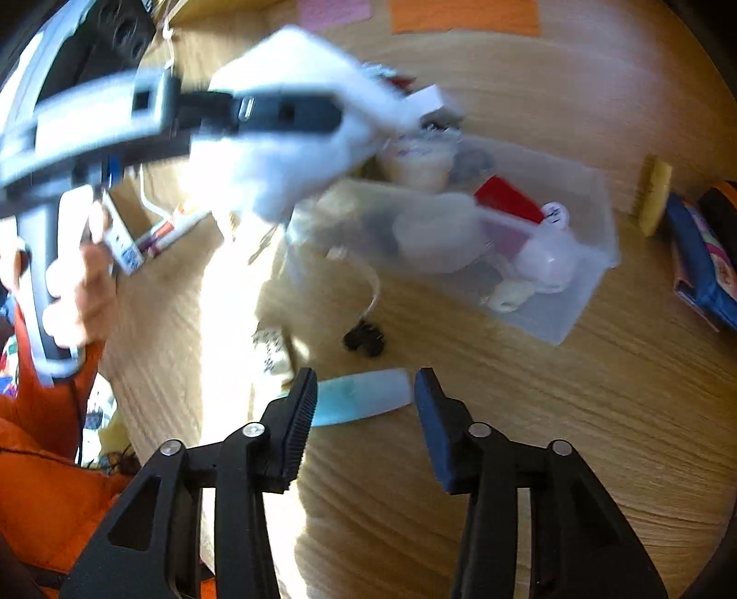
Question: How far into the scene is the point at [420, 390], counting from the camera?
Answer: About 0.104m.

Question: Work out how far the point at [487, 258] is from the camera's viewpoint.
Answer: Somewhere near 0.144m.

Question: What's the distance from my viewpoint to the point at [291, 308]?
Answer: Its depth is about 0.203m.

